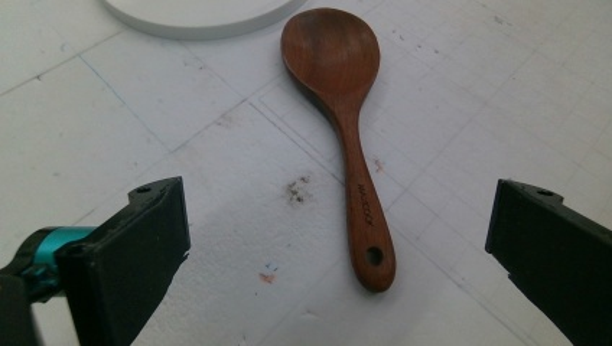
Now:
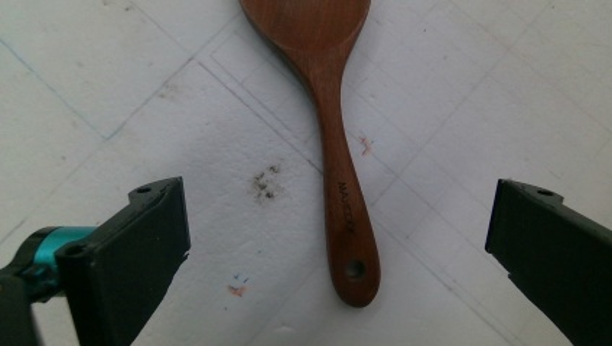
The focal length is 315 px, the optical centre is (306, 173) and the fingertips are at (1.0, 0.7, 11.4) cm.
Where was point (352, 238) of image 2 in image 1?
[371, 229]
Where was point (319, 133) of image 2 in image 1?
[341, 153]
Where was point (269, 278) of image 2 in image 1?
[296, 268]
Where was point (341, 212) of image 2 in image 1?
[361, 208]
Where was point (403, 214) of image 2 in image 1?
[412, 219]
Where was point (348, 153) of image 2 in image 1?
[365, 165]
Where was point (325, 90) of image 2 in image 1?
[347, 119]
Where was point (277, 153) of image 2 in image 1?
[307, 168]
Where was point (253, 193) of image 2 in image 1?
[286, 197]
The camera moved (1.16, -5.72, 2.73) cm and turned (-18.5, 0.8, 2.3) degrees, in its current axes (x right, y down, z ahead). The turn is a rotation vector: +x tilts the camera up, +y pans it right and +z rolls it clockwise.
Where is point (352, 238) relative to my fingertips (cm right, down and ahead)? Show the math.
Same point in image 1: (371, 229)
Lens distortion: small
Without the rotation = (371, 229) rotated by (18.5, -0.8, -2.3) degrees = (366, 124)
Shift in y = 124 - 238 = -114 px
Pixels from centre = 124 - 173 = -49 px
Depth = (focal length * move down - pixels from centre * move ahead) / shift = (315 * (-5.72) - (-49) * 2.73) / (-114) = (-1801.8 - (-133.77)) / (-114) = -1668.03 / (-114) = 14.6 cm
Right of the camera = (x - centre x) * depth / focal length = (352 - 306) * 14.6 / 315 = 2.1 cm
Down from the camera = (y - centre y) * depth / focal length = (238 - 173) * 14.6 / 315 = 3.0 cm
From the fingertips = (right, down, depth) - fingertips = (2.1, 3.0, 14.6) - (1.0, 0.7, 11.4) = (1.1, 2.3, 3.2) cm
If I closed now, would that point be between the fingertips? no
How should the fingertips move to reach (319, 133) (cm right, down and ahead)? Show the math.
Same point in image 1: (341, 153)
Lens distortion: small
Without the rotation = (341, 153) rotated by (18.5, -0.8, -2.3) degrees = (336, 44)
Shift in y = 44 - 133 = -89 px
Pixels from centre = 44 - 173 = -129 px
Depth = (focal length * move down - pixels from centre * move ahead) / shift = (315 * (-5.72) - (-129) * 2.73) / (-89) = (-1801.8 - (-352.17)) / (-89) = -1449.63 / (-89) = 16.3 cm
Right of the camera = (x - centre x) * depth / focal length = (319 - 306) * 16.3 / 315 = 0.7 cm
Down from the camera = (y - centre y) * depth / focal length = (133 - 173) * 16.3 / 315 = -2.1 cm
From the fingertips = (right, down, depth) - fingertips = (0.7, -2.1, 16.3) - (1.0, 0.7, 11.4) = (-0.3, -2.8, 4.9) cm
If I closed now, would that point be between the fingertips? no
